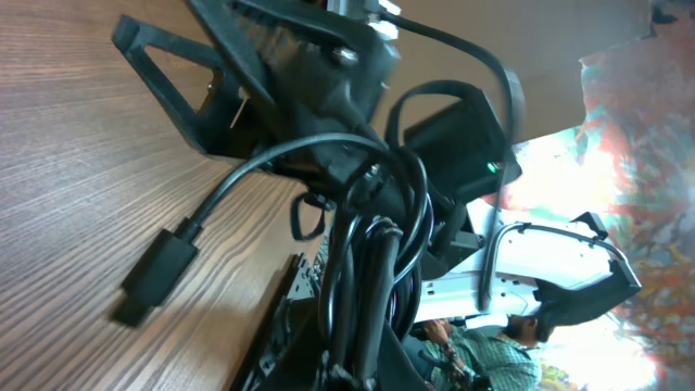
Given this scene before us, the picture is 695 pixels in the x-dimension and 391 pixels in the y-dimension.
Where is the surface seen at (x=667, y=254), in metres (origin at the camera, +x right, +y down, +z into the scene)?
(2.218, 0.405, 2.421)

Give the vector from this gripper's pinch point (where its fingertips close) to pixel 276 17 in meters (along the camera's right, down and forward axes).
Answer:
(-0.026, -0.101, 0.037)

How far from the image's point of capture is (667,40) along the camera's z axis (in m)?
2.010

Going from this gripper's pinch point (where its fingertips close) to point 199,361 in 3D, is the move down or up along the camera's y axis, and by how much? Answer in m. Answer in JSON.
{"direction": "down", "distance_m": 0.137}

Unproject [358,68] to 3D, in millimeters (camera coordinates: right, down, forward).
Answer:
(5, -54, 150)

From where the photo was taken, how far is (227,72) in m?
0.217

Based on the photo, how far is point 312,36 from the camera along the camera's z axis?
143 millimetres

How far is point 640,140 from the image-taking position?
7.187 feet

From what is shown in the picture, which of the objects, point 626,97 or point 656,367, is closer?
point 626,97

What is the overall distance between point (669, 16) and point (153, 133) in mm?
2755

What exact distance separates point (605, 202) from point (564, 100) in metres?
1.974

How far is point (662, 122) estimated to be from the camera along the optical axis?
2.136 metres

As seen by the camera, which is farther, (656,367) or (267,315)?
(656,367)

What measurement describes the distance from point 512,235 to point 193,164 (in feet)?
1.209

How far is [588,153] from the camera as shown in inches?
89.14

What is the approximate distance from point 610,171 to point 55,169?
9.167 ft

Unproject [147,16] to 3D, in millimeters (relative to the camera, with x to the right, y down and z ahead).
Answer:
(-244, -218, 422)

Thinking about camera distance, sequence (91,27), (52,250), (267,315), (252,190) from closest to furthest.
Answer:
(52,250) → (91,27) → (267,315) → (252,190)

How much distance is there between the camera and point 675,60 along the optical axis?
2031 mm

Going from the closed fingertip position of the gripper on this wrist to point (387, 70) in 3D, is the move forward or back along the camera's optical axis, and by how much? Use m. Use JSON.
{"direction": "forward", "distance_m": 0.060}

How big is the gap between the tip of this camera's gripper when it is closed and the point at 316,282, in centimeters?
55.4

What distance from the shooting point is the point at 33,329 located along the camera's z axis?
0.234 meters

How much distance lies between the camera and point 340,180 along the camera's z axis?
0.491 ft

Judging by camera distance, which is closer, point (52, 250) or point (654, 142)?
point (52, 250)

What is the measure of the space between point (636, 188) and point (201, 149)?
2872mm

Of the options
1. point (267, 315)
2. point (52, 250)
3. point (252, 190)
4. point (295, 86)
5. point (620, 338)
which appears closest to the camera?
point (295, 86)

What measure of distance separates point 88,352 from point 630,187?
2891 millimetres
